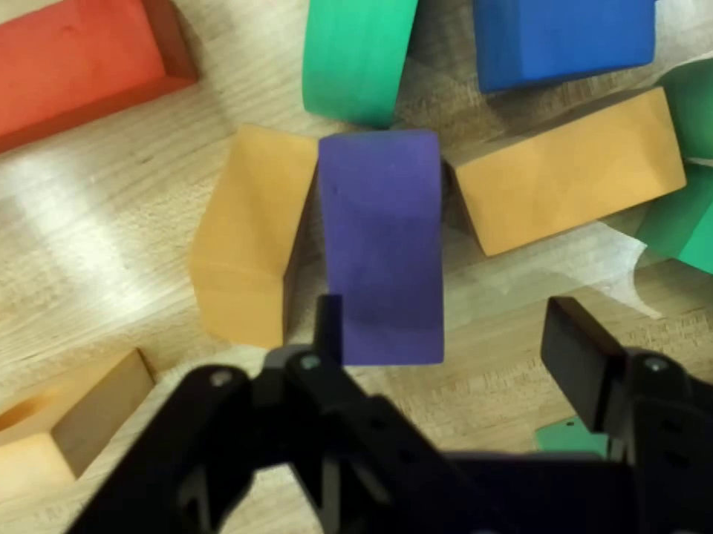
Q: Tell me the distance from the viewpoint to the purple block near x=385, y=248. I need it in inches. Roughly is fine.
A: 7
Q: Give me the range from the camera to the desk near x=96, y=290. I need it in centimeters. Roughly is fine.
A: 27
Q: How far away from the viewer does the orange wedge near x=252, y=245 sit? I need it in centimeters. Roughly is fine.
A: 21
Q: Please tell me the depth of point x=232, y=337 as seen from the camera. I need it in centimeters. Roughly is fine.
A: 25
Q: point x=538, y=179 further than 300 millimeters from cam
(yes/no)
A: No
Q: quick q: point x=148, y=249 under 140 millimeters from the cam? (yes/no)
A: No
